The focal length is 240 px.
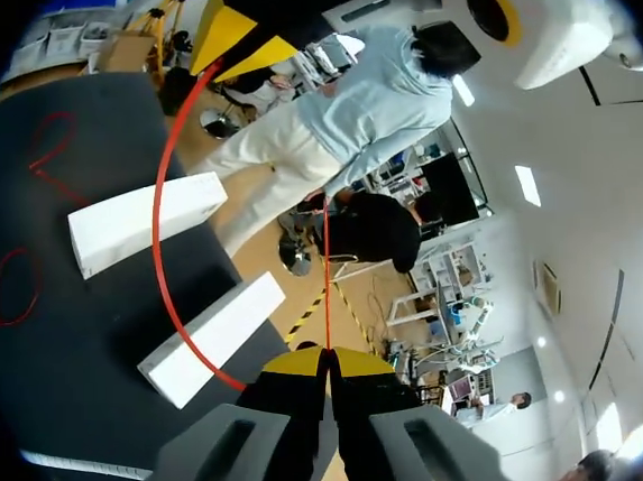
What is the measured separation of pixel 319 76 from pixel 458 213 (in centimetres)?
174.7

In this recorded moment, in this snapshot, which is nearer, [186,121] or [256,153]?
[256,153]

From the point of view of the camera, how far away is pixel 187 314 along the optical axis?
362 millimetres

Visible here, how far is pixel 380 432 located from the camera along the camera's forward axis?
0.042 metres

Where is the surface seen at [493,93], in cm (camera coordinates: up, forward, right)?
(207.7, 214.9, 235.4)

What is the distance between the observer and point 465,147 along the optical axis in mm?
4576

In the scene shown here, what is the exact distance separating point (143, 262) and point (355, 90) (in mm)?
770

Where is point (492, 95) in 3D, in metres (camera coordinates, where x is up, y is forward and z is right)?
(2.085, 2.216, 2.384)

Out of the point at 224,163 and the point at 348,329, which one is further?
the point at 348,329

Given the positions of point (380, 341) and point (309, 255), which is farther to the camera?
point (380, 341)

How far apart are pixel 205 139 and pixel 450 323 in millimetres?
3402

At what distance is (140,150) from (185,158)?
121.5 centimetres

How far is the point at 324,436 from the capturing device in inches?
18.43

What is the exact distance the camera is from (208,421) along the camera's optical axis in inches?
1.66

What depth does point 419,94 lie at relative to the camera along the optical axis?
2.004ft

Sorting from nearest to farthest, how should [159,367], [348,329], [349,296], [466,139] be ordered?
1. [159,367]
2. [348,329]
3. [349,296]
4. [466,139]

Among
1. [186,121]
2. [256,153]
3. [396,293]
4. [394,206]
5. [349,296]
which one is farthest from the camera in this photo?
[396,293]

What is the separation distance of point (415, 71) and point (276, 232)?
5.008 ft

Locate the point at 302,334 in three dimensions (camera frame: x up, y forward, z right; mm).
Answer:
(-694, 1647, -145)

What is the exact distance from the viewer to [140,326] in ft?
0.918

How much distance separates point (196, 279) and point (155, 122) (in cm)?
38.5

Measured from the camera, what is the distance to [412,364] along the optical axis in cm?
222.6

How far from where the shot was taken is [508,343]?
12.609 feet
